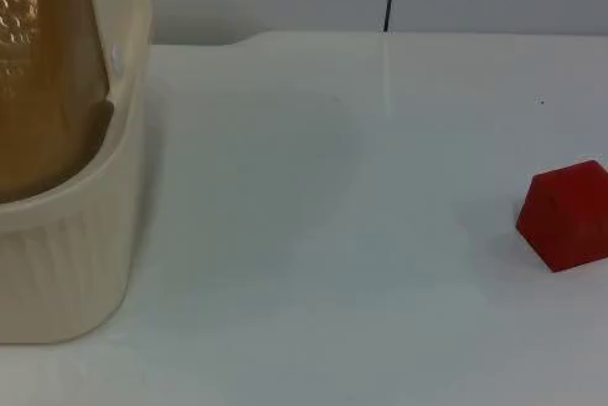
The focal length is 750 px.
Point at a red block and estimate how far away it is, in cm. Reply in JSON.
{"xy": [577, 212], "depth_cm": 49.0}
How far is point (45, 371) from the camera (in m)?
0.47
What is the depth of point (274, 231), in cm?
55.1
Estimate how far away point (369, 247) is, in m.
0.54
